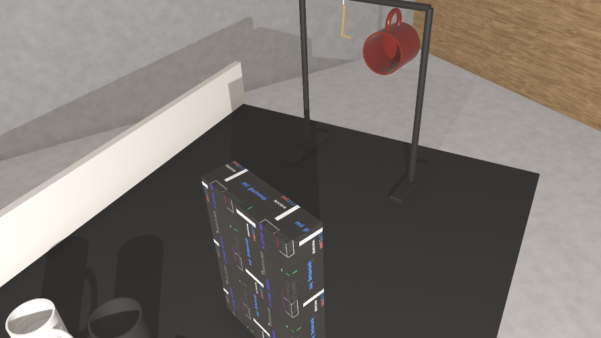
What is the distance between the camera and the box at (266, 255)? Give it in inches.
24.3 inches
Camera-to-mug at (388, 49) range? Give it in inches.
39.9 inches
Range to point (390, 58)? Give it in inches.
40.0 inches
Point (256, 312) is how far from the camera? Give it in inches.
29.1 inches
